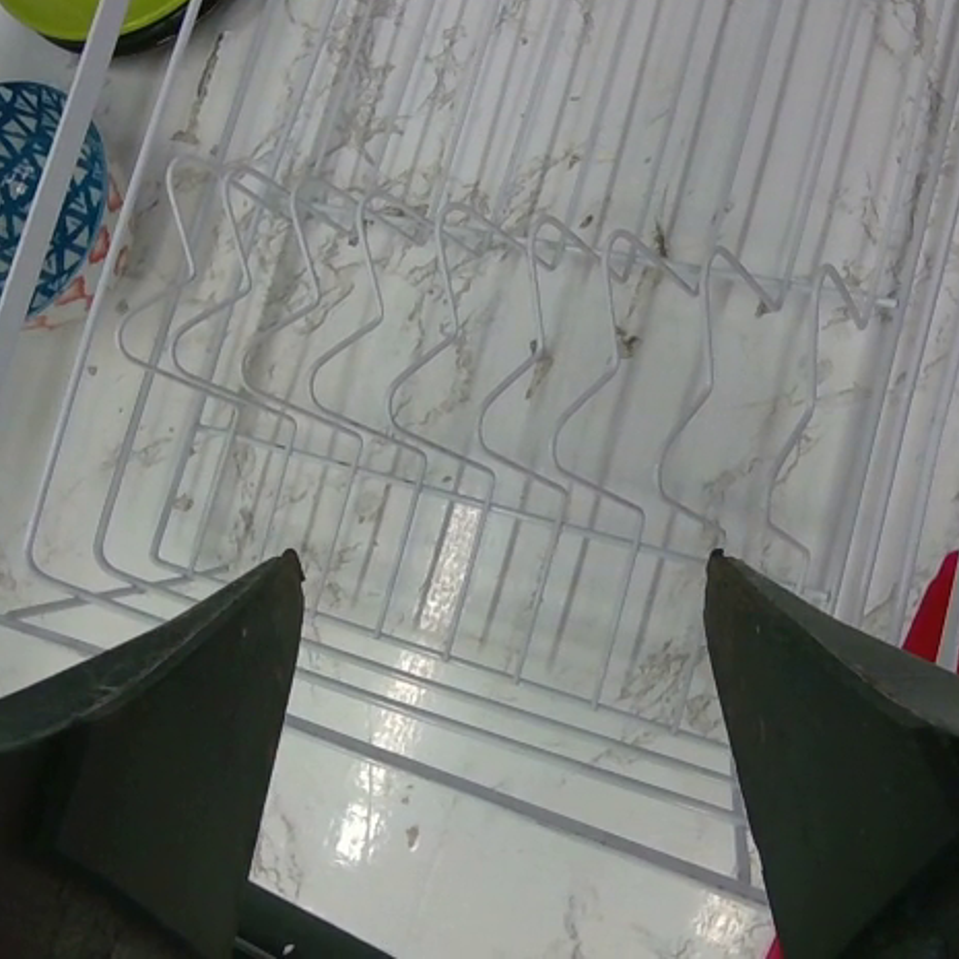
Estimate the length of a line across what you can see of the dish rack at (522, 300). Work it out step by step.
True size ~ 32.1 cm
Opposite edges: (60, 134), (903, 430)
Size in the image = sqrt((903 - 60)**2 + (430 - 134)**2) = 893 px
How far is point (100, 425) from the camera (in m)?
0.389
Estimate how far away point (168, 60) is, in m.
0.410
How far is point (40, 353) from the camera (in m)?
0.402
